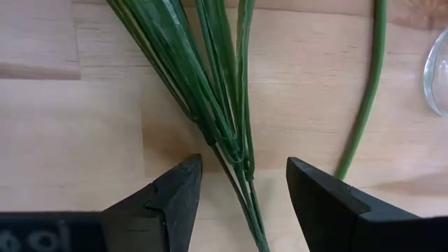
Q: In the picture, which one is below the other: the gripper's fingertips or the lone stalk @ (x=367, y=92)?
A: The gripper's fingertips.
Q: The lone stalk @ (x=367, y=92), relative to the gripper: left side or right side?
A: Right.
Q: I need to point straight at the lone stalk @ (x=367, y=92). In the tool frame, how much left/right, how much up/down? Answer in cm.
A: Right by 6.4 centimetres, up by 3.3 centimetres.
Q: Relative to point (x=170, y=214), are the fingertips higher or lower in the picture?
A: Higher.
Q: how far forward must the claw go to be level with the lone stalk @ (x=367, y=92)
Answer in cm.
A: 2.1 centimetres.
